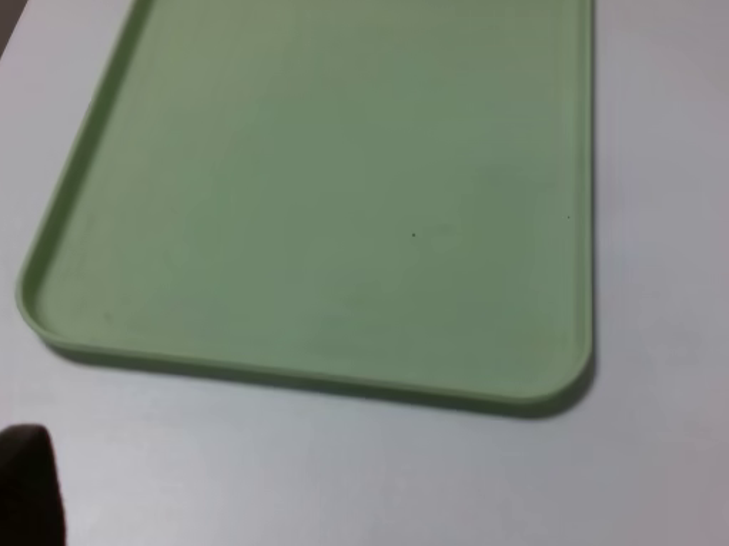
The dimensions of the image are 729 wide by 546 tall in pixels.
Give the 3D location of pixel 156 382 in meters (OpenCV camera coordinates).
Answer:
(-0.095, 0.050, 0.396)

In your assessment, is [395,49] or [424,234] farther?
[395,49]

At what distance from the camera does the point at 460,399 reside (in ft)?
1.274

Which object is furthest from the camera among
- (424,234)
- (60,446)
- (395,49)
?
(395,49)

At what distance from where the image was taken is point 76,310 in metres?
0.416

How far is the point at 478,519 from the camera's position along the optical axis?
14.17 inches

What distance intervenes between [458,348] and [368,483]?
7.6 cm

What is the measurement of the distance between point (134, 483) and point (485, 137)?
0.828 ft

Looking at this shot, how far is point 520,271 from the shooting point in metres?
0.424

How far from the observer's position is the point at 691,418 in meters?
0.384

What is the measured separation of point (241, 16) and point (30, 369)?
0.826ft

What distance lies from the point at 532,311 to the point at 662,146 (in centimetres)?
13.3

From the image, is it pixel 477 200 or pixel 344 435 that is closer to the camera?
pixel 344 435

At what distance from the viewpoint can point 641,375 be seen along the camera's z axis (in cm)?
39.6

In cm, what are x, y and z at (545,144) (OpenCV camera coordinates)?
(9.8, -6.9, 46.9)

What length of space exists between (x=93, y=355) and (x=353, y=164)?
16.4 cm

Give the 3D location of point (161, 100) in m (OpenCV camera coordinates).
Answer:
(-0.115, -0.098, 0.492)

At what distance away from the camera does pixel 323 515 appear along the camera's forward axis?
36.2 cm

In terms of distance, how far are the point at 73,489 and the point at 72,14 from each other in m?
0.307

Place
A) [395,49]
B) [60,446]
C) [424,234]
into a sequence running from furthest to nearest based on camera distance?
[395,49] → [424,234] → [60,446]

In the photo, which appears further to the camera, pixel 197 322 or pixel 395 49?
pixel 395 49

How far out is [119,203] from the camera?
0.451 meters

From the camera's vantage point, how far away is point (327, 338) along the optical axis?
40.5 cm
